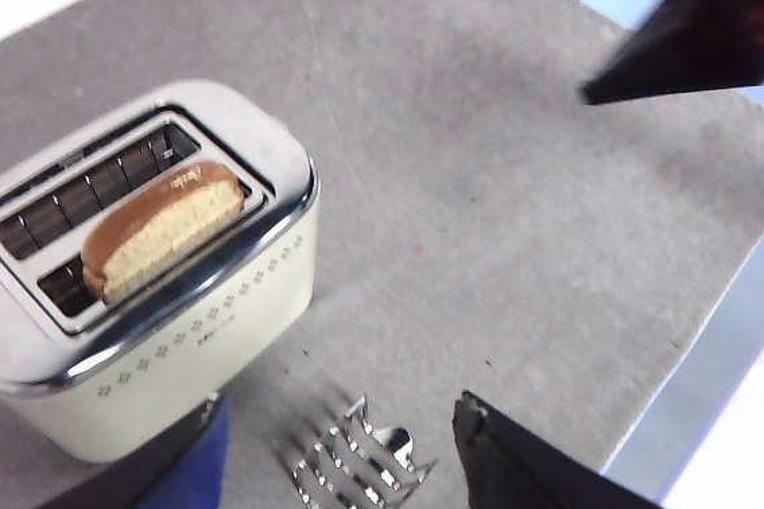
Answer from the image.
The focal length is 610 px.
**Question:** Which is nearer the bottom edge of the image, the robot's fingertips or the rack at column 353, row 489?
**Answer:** the rack at column 353, row 489

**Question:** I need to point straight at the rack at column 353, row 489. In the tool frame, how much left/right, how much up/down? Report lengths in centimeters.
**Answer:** 0.9 cm right; 25.2 cm down

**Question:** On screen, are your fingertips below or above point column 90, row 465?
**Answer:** above

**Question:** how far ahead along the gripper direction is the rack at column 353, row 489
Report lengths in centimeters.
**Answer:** around 29.2 cm

